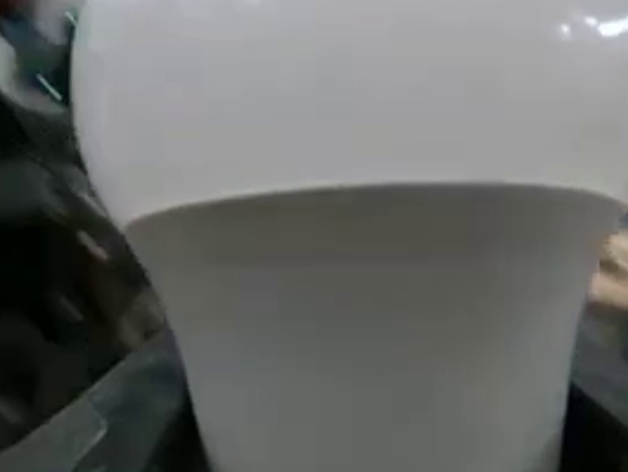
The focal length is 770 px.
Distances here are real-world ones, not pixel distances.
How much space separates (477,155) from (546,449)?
0.034 m

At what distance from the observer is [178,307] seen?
0.241 feet

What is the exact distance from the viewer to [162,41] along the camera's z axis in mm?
65

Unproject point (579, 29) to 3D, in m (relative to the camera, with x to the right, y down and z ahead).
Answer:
(0.023, -0.018, 0.066)

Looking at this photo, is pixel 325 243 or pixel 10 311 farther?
pixel 10 311

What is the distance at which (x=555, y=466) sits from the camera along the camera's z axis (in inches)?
3.08

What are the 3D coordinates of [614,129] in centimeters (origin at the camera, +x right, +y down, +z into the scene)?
(2.7, -1.0, 6.9)

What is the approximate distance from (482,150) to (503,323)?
1.6cm

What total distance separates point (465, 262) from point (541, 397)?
0.018 metres

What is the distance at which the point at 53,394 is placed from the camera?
0.229 m

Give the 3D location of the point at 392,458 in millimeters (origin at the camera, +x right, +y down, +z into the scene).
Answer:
(7, 20, 70)

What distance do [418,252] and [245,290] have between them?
16mm

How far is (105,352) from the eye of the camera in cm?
24.6

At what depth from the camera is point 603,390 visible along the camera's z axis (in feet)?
0.250

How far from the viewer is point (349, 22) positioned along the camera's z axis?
0.062m

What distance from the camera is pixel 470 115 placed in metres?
0.064

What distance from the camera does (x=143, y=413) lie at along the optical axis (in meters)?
0.069

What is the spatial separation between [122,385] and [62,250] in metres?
0.200
